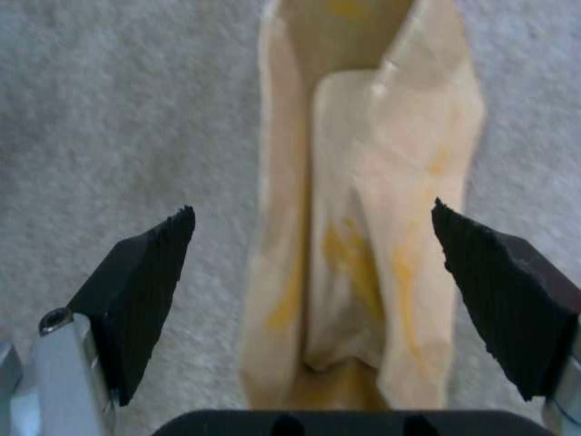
Query: Taking the surface at (487, 280) as the closer one, how much farther is the paper bag at (363, 241)? Roughly is fine.
Result: approximately 7 cm
Query: From this vantage point, how far off is the surface at (226, 381)? Roughly is fine.
Result: approximately 20 cm
Query: How far is the surface at (359, 54) from where the picture was taken? Roughly is fine.
Result: approximately 16 cm
